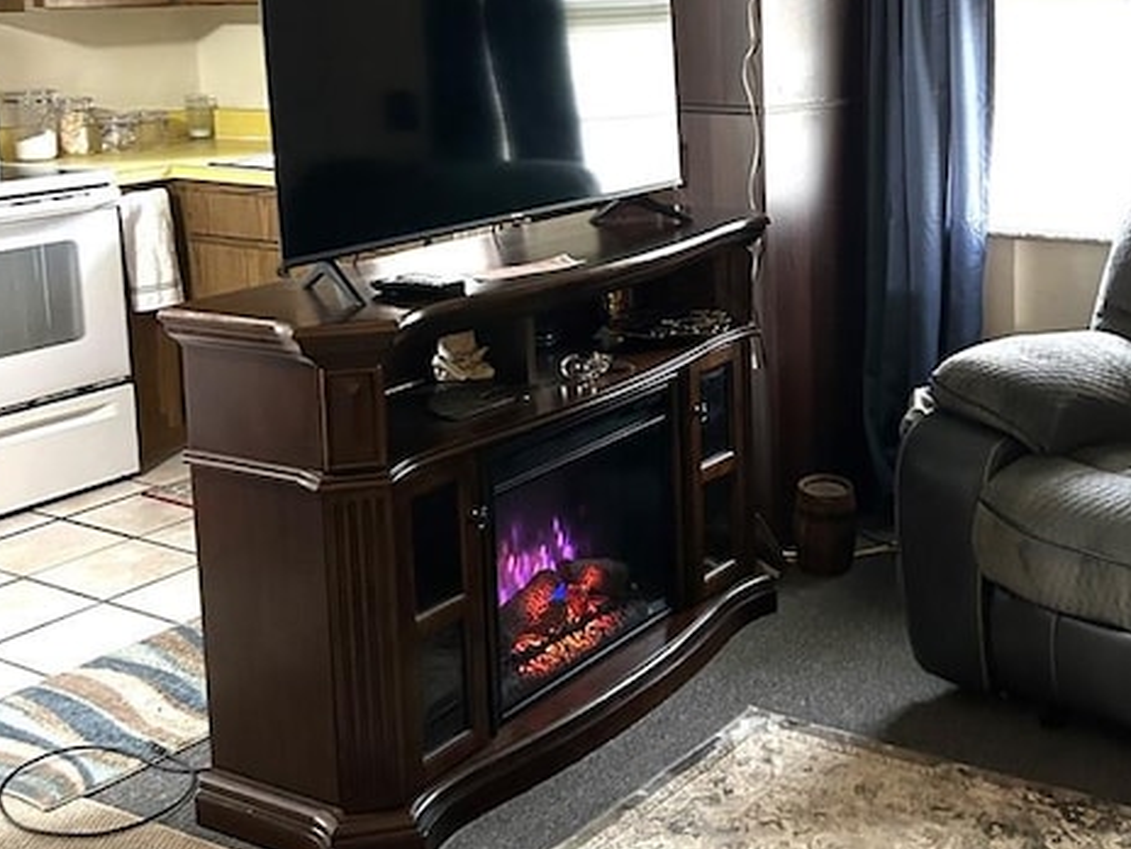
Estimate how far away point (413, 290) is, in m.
2.846
